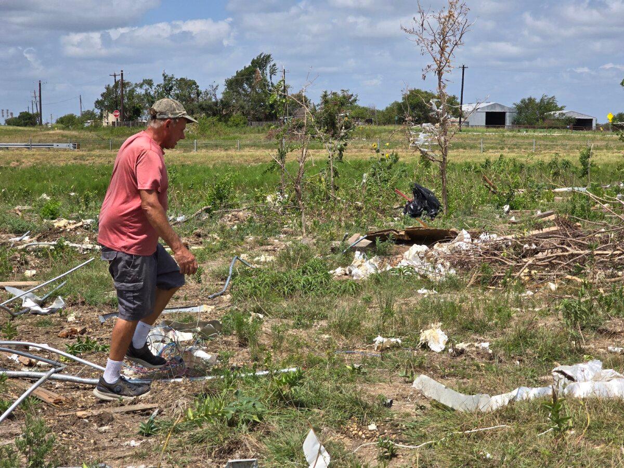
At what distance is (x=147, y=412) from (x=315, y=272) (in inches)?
123

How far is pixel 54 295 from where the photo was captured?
621 centimetres

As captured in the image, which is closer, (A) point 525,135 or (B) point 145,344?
(B) point 145,344

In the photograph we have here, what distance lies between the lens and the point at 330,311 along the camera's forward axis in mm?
5422

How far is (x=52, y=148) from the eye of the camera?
120 feet

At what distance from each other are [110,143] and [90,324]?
33623mm

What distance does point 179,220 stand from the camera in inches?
399

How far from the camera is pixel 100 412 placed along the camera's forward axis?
3619 millimetres

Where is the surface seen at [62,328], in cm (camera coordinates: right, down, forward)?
(-216, 81, 536)

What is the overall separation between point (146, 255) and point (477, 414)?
2077mm

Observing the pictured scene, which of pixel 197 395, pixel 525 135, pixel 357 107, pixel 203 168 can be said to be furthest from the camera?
pixel 525 135

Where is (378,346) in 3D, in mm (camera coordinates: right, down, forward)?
(497, 837, 4613)

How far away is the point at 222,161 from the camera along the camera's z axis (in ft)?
85.0

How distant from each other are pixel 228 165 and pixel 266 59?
45.0 meters

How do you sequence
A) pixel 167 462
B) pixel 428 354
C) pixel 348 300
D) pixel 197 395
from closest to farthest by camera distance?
pixel 167 462
pixel 197 395
pixel 428 354
pixel 348 300

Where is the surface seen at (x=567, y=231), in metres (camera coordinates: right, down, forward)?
(2.64, -0.03, 6.43)

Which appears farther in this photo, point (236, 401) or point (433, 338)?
point (433, 338)

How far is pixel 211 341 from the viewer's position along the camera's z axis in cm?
482

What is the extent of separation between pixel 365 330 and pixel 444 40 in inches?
250

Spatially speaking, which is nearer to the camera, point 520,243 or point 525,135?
point 520,243

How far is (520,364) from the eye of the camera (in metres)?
4.14

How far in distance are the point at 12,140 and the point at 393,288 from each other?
4508cm

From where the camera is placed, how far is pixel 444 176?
10078 millimetres
